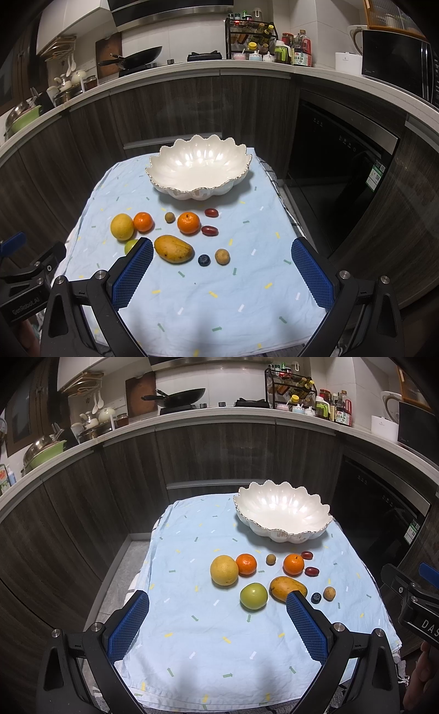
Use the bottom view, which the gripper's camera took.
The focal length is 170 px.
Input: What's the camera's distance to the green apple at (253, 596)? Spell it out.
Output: twenty-six centimetres
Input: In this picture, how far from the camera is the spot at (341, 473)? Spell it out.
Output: sixty-seven centimetres
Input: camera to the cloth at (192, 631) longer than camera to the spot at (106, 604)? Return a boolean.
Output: false
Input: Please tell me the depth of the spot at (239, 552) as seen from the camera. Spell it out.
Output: thirty-nine centimetres
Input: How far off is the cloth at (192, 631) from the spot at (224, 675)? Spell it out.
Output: nine centimetres
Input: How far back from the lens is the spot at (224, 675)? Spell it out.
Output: twenty centimetres
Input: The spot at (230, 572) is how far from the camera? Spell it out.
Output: thirty centimetres
